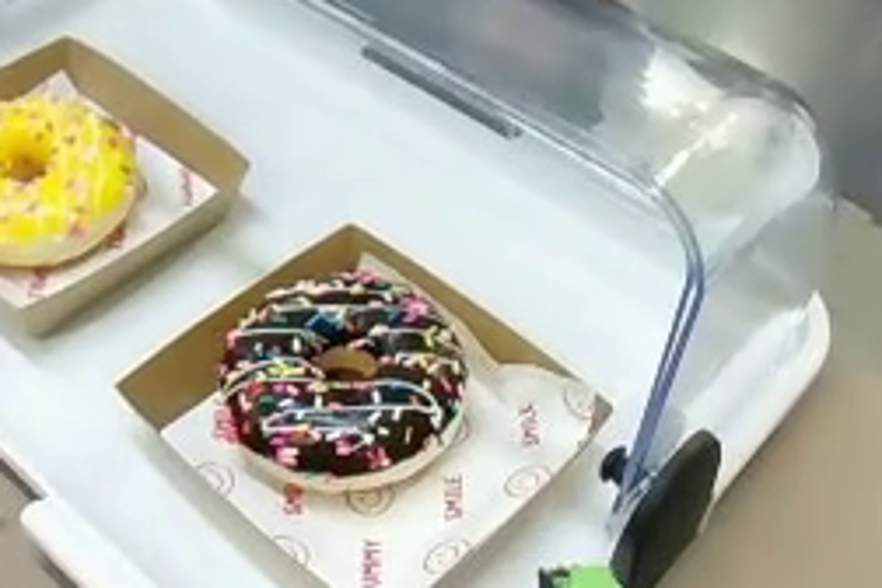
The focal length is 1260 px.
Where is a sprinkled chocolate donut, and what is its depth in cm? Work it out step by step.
Location: (348, 372)
Opposite edges: (236, 420), (458, 346)
Apparent size = √((458 - 236)² + (420 - 346)²) = 234 px
Physical size ≈ 8.8 cm
Depth = focal length × physical size / apparent size = 1260 × 8.8 / 234 = 47.4 cm
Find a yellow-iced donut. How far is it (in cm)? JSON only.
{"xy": [36, 176], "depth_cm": 57.8}
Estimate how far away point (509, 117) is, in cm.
36.1
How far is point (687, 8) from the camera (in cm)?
224.0
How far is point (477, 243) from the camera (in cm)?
56.3
